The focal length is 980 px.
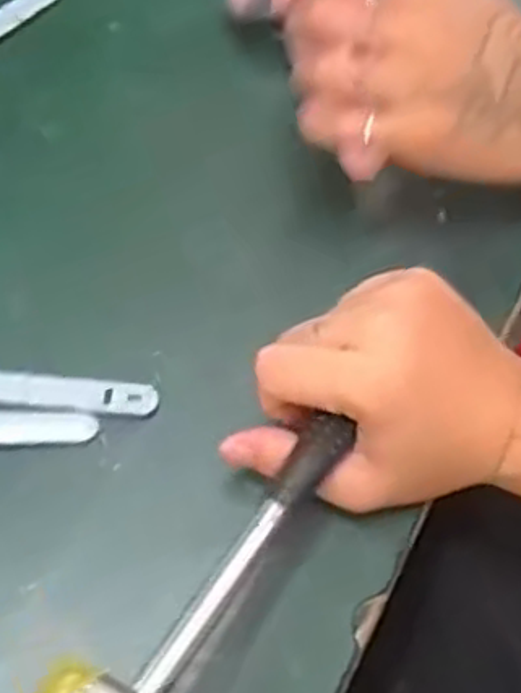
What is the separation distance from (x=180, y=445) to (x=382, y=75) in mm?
195

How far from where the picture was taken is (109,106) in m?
0.541

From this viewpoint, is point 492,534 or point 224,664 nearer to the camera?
point 224,664

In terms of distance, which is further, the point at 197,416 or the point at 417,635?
the point at 417,635

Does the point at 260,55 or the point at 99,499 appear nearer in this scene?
the point at 99,499

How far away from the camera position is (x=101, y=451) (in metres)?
0.459

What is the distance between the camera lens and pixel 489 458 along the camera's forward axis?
1.346 feet

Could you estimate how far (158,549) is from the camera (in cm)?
44.7

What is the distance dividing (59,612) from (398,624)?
0.208m

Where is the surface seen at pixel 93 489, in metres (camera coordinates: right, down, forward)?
(-0.076, 0.065, 0.454)

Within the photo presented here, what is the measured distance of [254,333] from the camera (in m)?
0.494

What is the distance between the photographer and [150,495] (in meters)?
0.456

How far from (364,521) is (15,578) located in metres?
0.155

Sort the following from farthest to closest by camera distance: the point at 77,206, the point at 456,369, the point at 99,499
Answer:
the point at 77,206 → the point at 99,499 → the point at 456,369

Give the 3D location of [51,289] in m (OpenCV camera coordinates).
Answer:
(-0.104, -0.028, 0.493)

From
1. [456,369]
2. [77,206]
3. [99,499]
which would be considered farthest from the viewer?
[77,206]

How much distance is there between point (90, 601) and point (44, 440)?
0.076 m

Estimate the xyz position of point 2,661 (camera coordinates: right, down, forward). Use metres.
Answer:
(-0.107, 0.131, 0.419)

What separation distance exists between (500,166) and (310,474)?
172mm

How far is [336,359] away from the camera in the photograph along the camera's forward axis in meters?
0.398

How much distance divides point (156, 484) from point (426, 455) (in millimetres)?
129

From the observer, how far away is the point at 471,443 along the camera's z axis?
0.406 metres

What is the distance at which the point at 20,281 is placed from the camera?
1.619 ft
